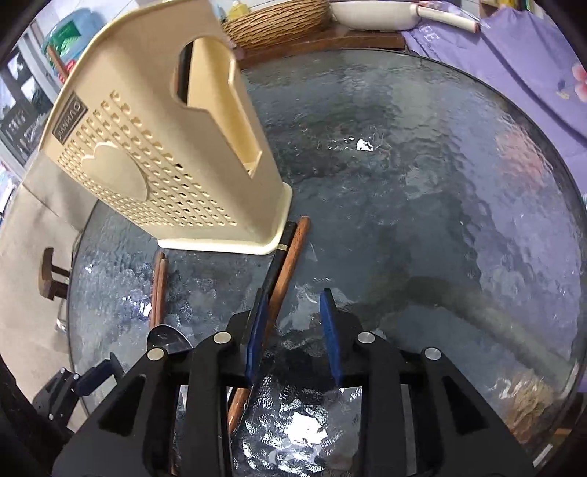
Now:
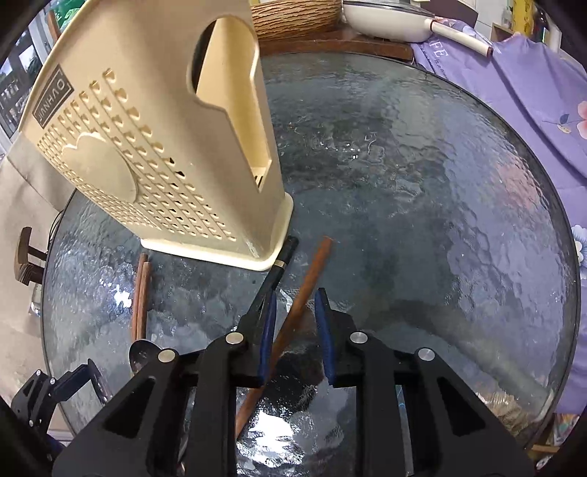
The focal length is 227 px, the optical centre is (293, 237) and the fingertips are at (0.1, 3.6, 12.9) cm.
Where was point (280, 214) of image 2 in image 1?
[280, 202]
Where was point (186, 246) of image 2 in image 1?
[197, 241]
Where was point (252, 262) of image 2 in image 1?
[256, 247]
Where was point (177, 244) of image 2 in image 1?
[189, 241]
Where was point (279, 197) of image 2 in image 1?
[277, 187]
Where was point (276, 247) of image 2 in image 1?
[277, 232]
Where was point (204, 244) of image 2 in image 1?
[212, 236]
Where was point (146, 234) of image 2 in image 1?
[162, 234]
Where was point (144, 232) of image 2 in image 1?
[160, 232]
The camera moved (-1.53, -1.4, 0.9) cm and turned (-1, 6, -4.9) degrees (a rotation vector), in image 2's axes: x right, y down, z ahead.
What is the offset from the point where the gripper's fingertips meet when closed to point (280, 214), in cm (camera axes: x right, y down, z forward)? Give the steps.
In image 1: (280, 202)
Lens distortion: small
With the camera's turn undone = (280, 202) rotated by (1, -6, 4.9) degrees = (259, 196)
Shift in x = 259 - 280 = -21 px
Pixels from centre = 259 - 293 = -34 px
Depth = (focal length · move right - pixels from centre · move ahead) / shift = (227 · (-1.53) - (-34) · 0.9) / (-21) = (-347.31 - (-30.6)) / (-21) = -316.71 / (-21) = 15.1 cm
Right of the camera = (x - centre x) · depth / focal length = (280 - 293) · 15.1 / 227 = -0.9 cm
Down from the camera = (y - centre y) · depth / focal length = (214 - 237) · 15.1 / 227 = -1.5 cm
Offset = (right, down, depth) - fingertips = (-0.9, -1.5, 15.1) - (0.1, 3.6, 12.9) = (-1.0, -5.1, 2.2) cm
Between the fingers? no
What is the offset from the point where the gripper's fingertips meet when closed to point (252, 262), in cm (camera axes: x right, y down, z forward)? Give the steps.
In image 1: (256, 247)
Lens distortion: small
With the camera's turn undone = (256, 247) rotated by (1, -6, 4.9) degrees = (231, 239)
Shift in y = 239 - 262 = -23 px
Pixels from centre = 239 - 237 = 2 px
Depth = (focal length · move down - pixels from centre · move ahead) / shift = (227 · (-1.4) - 2 · 0.9) / (-23) = (-317.8 - 1.8) / (-23) = -319.6 / (-23) = 13.9 cm
Right of the camera = (x - centre x) · depth / focal length = (252 - 293) · 13.9 / 227 = -2.5 cm
Down from the camera = (y - centre y) · depth / focal length = (262 - 237) · 13.9 / 227 = 1.5 cm
Offset = (right, down, depth) - fingertips = (-2.5, 1.5, 13.9) - (0.1, 3.6, 12.9) = (-2.6, -2.1, 1.0) cm
Between the fingers? maybe
